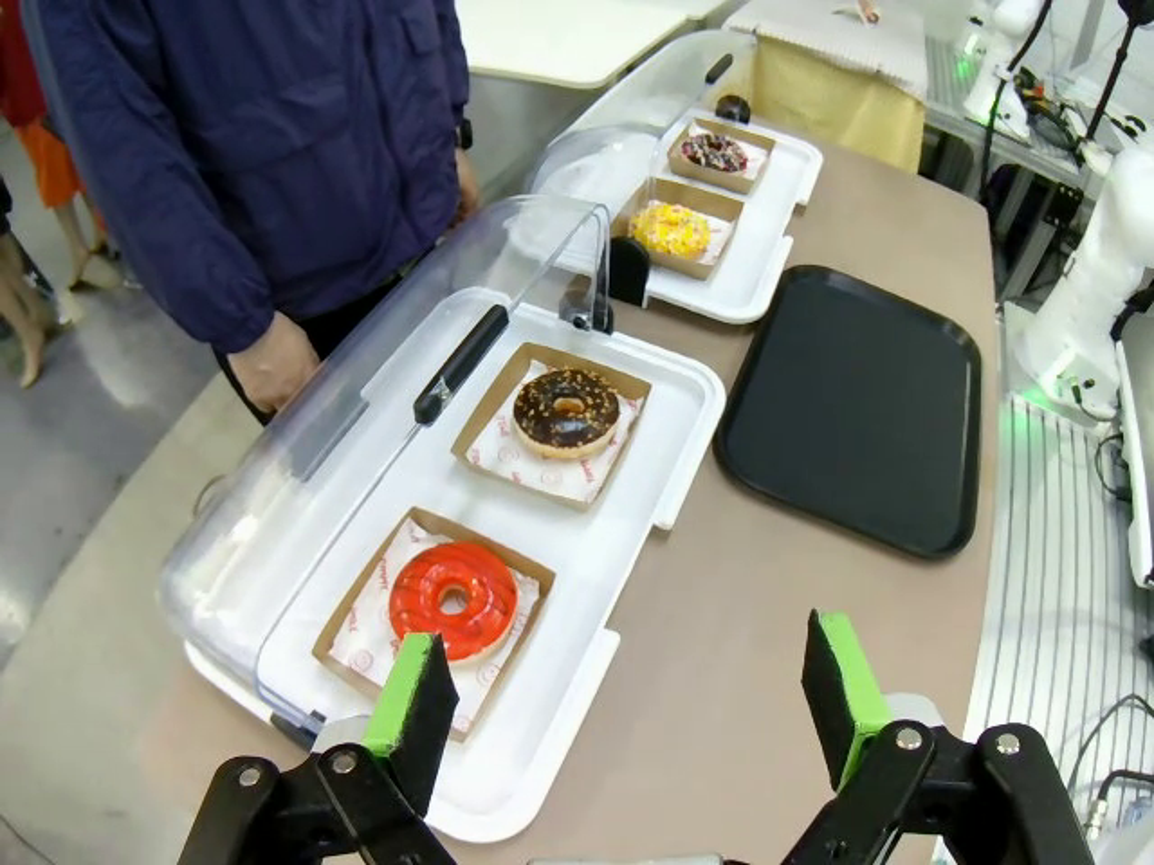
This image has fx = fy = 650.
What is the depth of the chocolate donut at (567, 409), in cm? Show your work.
Actual size ≈ 9.2 cm
Edge pixels: (514, 413), (619, 413)
Size in pixels = 619 - 514 = 105 px
Distance = focal length × actual size / size in pixels = 650 × 9.2 / 105 = 57.0 cm
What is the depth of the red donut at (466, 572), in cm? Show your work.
Actual size ≈ 9.1 cm
Edge pixels: (401, 573), (510, 624)
Size in pixels = √((510 - 401)² + (624 - 573)²) = 120 px
Distance = focal length × actual size / size in pixels = 650 × 9.1 / 120 = 49.3 cm
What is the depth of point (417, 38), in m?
0.574
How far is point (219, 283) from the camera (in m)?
0.522
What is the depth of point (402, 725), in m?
0.106
